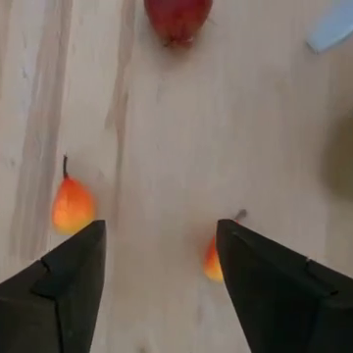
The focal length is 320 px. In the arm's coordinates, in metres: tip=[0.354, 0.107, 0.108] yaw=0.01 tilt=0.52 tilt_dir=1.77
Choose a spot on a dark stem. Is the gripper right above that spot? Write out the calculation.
Dark stem: pixel (65, 171)
Going straight down, the gripper lands at: (161, 229)
Error right in the image ≈ -0.067 m
Error up in the image ≈ 0.040 m
Image right, in the arm's axes = (cos(yaw), sin(yaw)) = (cos(0.01), sin(0.01)) = (1.000, 0.010)
Image up, in the arm's axes = (-sin(yaw), cos(yaw)) = (-0.010, 1.000)
Move = error right × image right + error up × image up = -0.067 × (1.000, 0.010) + 0.040 × (-0.010, 1.000) = (-0.067, 0.039) m
Target = tip + move = (0.354, 0.107) + (-0.067, 0.039) = (0.287, 0.146) m
Length of the move = √((-0.067)² + 0.039²) = 0.078 m
Lined up (within 0.02 m)? 0.078 ≥ 0.02, so no
